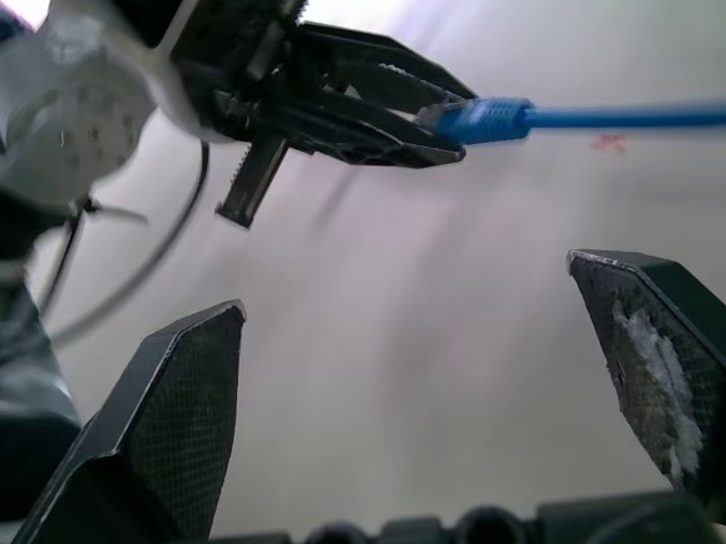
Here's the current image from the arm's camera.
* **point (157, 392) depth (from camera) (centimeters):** 6.7
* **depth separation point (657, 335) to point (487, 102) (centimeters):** 7.9
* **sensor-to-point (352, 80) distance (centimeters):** 17.9
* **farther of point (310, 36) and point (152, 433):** point (310, 36)
